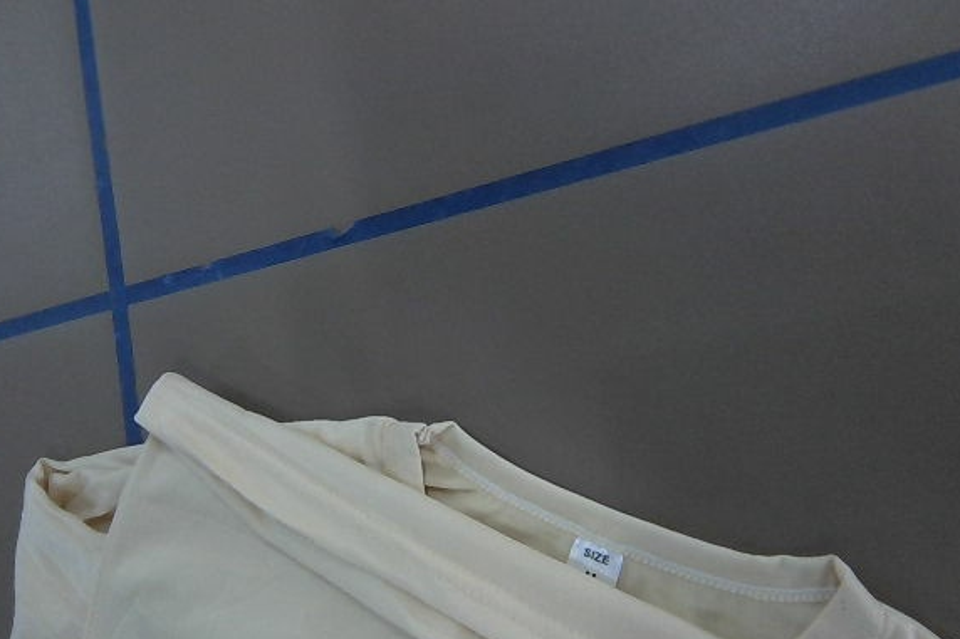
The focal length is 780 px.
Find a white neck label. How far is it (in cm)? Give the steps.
Position in the image: (593, 559)
Edges: (571, 551), (619, 571)
Size in pixels = sqrt((619 - 571)**2 + (571 - 551)**2) = 52 px
True size ~ 2.0 cm
Distance from the camera = focal length * true size / size in pixels = 780 * 2.0 / 52 = 30.0 cm
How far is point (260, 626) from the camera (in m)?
0.35
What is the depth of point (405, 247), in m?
0.34
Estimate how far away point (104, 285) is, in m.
0.40
